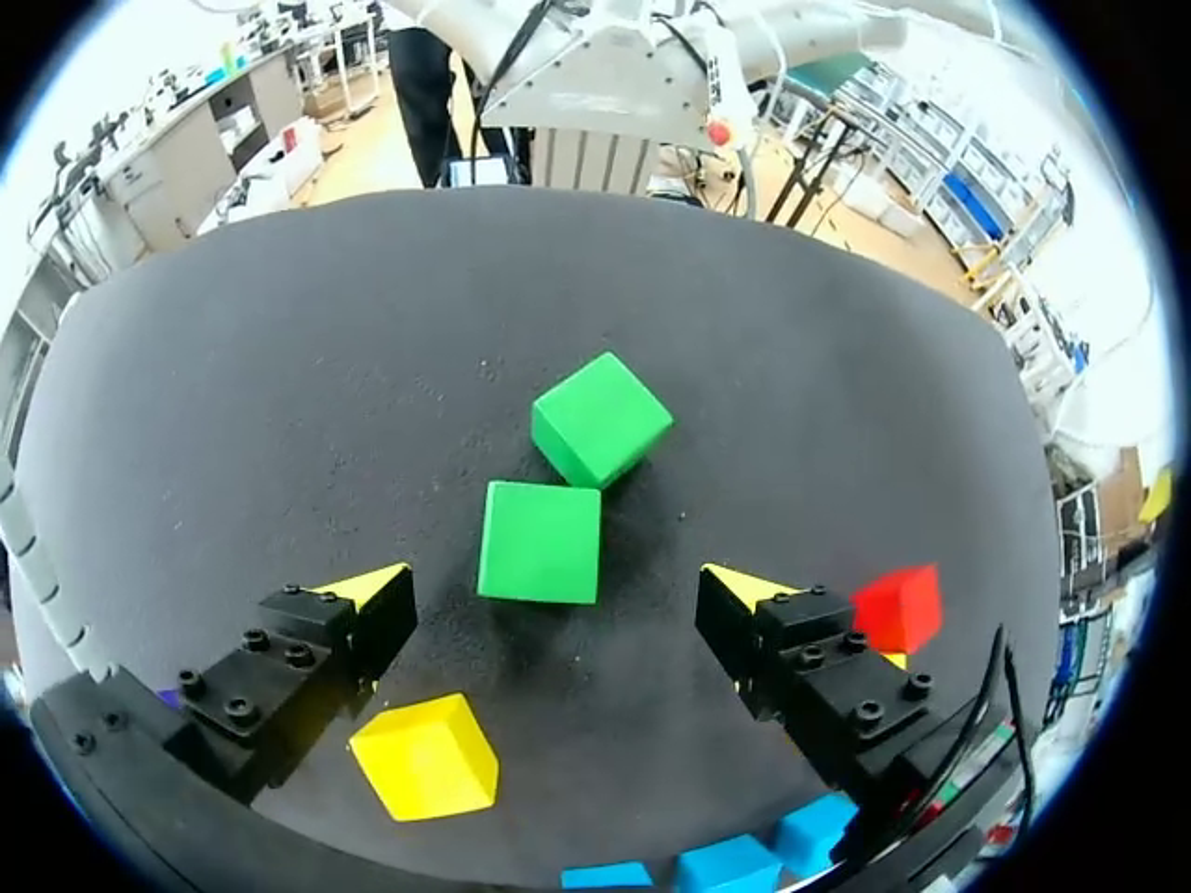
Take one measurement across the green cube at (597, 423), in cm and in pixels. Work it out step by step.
Physical size ~ 3.0 cm
Opposite edges: (563, 382), (631, 464)
Apparent size = sqrt((631 - 563)**2 + (464 - 382)**2) = 107 px
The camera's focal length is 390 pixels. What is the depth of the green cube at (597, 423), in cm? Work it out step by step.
Depth = focal length * physical size / apparent size = 390 * 3.0 / 107 = 10.9 cm
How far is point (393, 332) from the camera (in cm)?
14.9
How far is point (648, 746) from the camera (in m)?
0.099
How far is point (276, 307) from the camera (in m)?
0.148
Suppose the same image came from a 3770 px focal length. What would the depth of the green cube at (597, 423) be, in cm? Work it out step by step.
Depth = focal length * physical size / apparent size = 3770 * 3.0 / 107 = 105.7 cm
